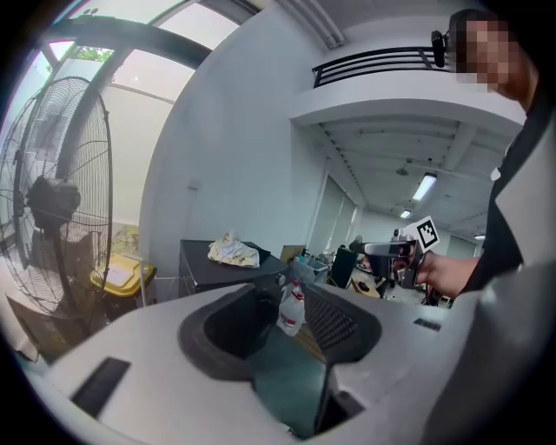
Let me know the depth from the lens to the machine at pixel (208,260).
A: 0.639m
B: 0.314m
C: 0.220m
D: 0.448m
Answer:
A
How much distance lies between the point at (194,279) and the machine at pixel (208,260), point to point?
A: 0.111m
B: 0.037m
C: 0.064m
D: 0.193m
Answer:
D
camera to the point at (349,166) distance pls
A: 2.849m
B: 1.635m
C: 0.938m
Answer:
A
